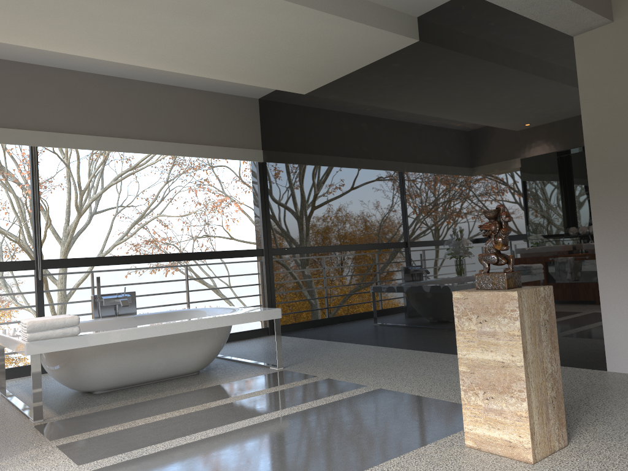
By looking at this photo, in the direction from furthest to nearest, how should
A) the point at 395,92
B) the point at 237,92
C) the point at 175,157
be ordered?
the point at 175,157 > the point at 237,92 > the point at 395,92

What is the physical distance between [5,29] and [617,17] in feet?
14.3

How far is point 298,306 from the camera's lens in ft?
20.9

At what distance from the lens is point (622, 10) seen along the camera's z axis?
355 centimetres

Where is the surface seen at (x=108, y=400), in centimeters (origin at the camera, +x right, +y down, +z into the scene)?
(-145, 121, 385)

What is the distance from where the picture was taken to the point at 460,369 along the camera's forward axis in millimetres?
2452

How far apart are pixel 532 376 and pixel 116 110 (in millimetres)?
5017

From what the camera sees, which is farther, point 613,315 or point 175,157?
point 175,157

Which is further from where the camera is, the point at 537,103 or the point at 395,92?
the point at 395,92

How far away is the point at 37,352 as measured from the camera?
343cm

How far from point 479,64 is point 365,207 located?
5.72ft

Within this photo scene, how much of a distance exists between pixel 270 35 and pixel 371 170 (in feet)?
5.34

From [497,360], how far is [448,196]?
253 centimetres

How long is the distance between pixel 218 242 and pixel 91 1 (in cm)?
490

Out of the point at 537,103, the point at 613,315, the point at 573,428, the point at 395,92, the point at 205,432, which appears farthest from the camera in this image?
the point at 395,92

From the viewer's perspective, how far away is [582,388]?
10.8 ft

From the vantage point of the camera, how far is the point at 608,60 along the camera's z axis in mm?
3625

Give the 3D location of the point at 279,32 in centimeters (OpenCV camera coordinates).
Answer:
(-29, -163, 449)

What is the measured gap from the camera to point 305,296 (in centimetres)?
626

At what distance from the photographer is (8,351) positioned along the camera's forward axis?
630cm

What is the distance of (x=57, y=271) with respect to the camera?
6.69 meters

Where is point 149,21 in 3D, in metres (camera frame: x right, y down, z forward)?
(-1.25, -1.58, 4.14)

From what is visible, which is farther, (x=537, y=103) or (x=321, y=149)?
(x=321, y=149)
